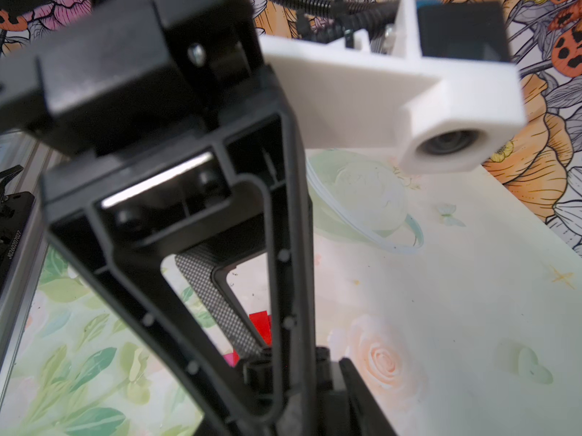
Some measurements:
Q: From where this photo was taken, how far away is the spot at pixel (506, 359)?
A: 0.26 m.
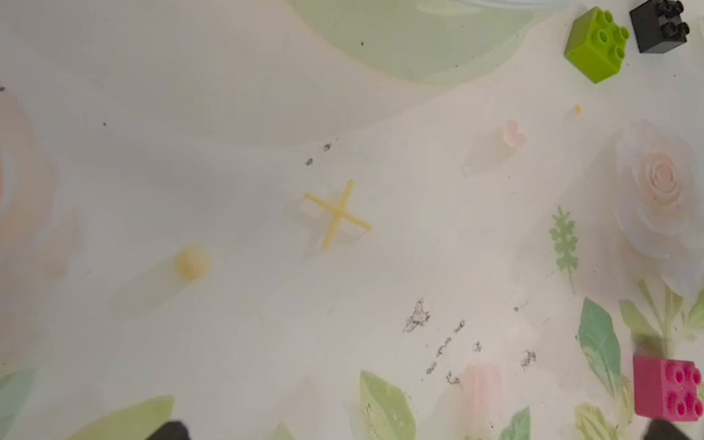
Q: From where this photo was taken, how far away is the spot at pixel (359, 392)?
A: 0.21 m.
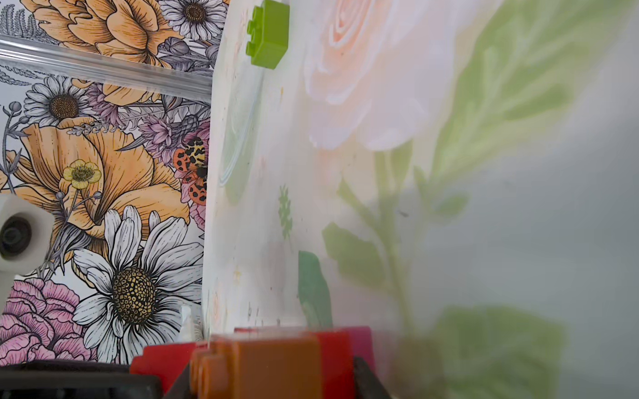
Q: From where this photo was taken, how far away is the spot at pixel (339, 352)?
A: 0.09 m.
